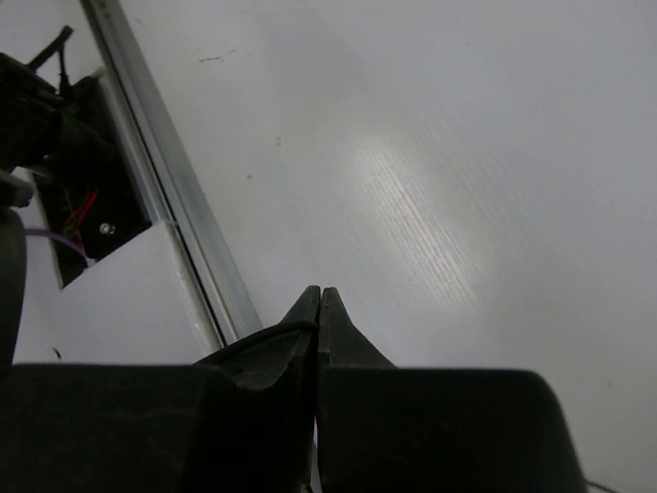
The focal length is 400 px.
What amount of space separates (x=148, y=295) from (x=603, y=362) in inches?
13.79

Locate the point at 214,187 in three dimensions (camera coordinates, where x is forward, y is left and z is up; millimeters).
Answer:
(364, 112, 51)

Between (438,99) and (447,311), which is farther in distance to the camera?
(438,99)

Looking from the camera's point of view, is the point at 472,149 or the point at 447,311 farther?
the point at 472,149

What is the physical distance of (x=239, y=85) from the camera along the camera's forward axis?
1.251 feet

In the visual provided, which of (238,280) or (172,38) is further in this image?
(172,38)

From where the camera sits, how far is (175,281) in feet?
1.135

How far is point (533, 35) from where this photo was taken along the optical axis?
1.033ft

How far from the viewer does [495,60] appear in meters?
0.319

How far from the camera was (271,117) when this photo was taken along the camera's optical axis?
364mm

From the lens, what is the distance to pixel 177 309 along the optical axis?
0.340 meters

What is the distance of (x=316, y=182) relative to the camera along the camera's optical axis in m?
0.338

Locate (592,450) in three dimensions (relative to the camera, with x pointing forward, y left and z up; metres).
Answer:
(0.247, -0.158, -0.128)

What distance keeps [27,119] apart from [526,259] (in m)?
0.378

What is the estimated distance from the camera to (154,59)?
1.374 ft

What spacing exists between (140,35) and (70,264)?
0.833ft

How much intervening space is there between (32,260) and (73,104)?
0.166m
